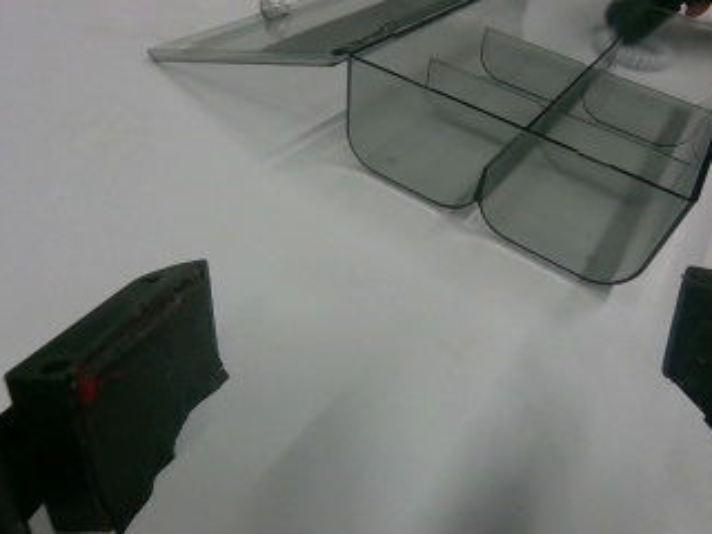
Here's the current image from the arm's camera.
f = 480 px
The depth of the spot at pixel column 14, row 345 is 5.3 inches.
The spot at pixel column 450, row 301 appears at a camera distance of 6.1 inches.
The camera is separated from the spot at pixel column 653, row 96 by 10.3 inches.
The box at column 546, row 143 lies at roughly 5.6 inches from the camera.
The spot at pixel column 532, row 299 has a depth from the camera of 6.2 inches.
Depth comparison of the spot at pixel column 305, row 201 and the spot at pixel column 552, row 426: the farther is the spot at pixel column 305, row 201.
